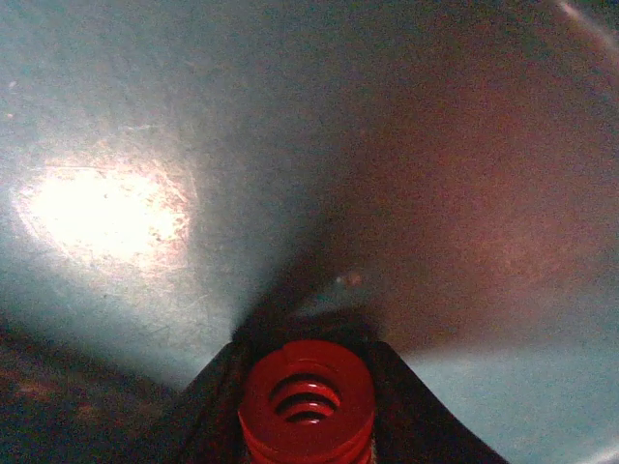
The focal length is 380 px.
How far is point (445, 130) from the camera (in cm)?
7.1
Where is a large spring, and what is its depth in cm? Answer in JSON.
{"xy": [308, 396], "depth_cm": 8.7}
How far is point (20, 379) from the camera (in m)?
0.095
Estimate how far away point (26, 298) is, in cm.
8.7
